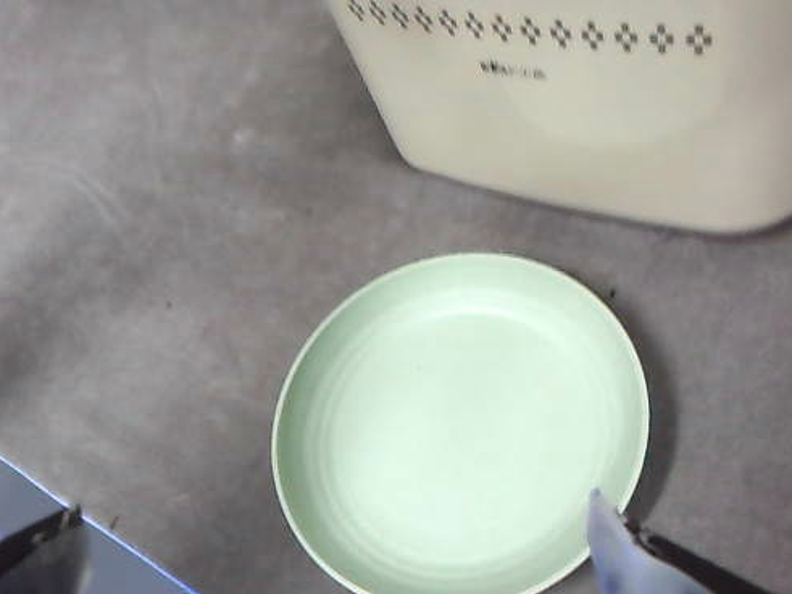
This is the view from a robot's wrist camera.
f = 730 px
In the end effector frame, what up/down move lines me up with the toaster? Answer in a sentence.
The toaster is 2.9 inches up.
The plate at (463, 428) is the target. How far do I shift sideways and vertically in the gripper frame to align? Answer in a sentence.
The gripper should go 2.6 inches to the right and 3.6 inches down.
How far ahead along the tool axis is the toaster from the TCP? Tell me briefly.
The toaster: 9.0 inches.
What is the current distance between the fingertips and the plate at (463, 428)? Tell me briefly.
Close to 10.6 inches.
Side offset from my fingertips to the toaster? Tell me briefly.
Approximately 4.3 inches to the right.
